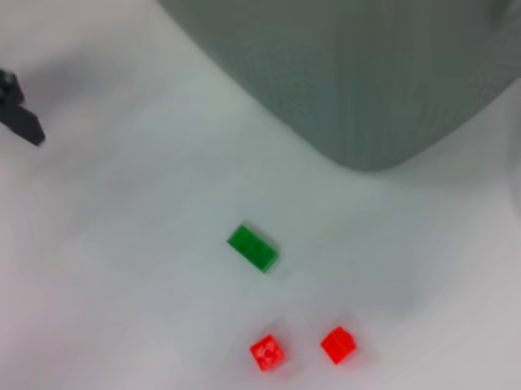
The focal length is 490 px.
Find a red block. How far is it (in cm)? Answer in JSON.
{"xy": [339, 344], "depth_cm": 30.5}
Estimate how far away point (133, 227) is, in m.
0.363
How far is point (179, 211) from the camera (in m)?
0.363
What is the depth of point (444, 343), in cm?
30.2
